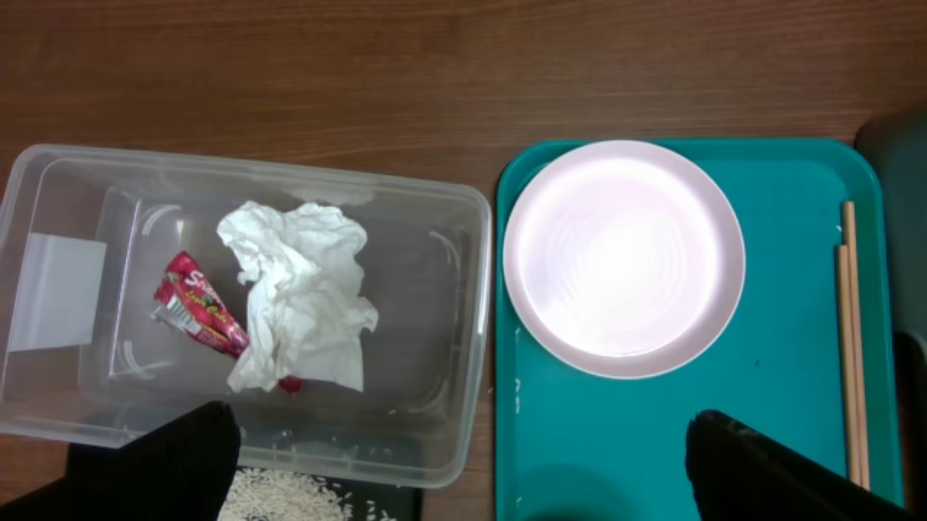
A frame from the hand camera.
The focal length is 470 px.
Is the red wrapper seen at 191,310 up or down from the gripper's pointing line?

down

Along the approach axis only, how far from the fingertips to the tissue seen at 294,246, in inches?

9.7in

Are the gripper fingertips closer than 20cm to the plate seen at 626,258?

no

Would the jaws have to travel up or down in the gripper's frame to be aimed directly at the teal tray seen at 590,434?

down

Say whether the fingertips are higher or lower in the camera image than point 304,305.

lower

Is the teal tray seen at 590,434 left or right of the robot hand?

right

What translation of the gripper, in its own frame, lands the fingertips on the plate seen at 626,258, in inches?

right 5.2in / down 3.7in / forward 10.9in

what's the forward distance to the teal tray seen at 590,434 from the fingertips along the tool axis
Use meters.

0.204m

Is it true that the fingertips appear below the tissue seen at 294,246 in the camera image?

yes

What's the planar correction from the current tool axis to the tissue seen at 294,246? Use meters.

left 0.126m / down 0.071m

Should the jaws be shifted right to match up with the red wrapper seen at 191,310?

no

